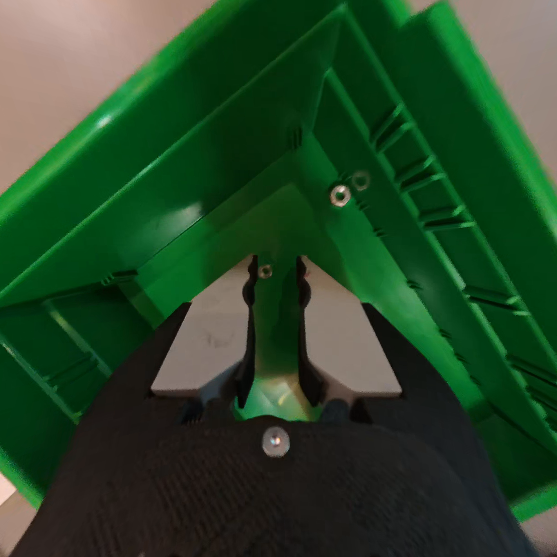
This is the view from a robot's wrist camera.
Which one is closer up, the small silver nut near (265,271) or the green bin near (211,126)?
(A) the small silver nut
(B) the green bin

B

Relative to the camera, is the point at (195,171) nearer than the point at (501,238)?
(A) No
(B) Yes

A

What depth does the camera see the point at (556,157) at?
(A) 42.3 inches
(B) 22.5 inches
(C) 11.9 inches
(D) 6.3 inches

D

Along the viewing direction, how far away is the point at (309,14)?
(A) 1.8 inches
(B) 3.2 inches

B

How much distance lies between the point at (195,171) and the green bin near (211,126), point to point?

1.0 inches

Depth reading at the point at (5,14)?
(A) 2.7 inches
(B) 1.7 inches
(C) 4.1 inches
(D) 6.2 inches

D

